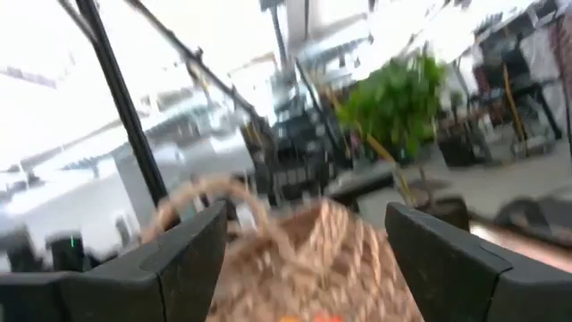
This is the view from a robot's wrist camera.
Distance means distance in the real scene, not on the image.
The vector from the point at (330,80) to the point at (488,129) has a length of 2.71 m.
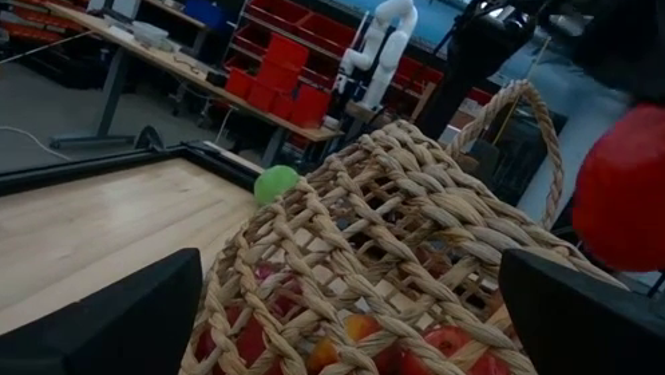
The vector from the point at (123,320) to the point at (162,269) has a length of 0.02 m.
